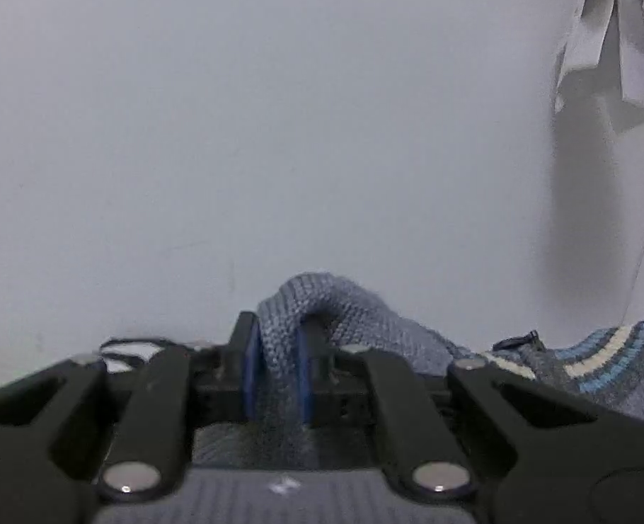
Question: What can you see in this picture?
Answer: A black gripper, some bunched-up cloth with stripes on part of it, a plain pale surface behind, and pale strips hanging at the top right.

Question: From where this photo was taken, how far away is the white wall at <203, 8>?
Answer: Roughly 67 cm

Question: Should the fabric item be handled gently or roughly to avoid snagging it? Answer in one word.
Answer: Gently

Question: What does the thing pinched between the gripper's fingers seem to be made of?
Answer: It seems to be made of soft, knitted yarn.

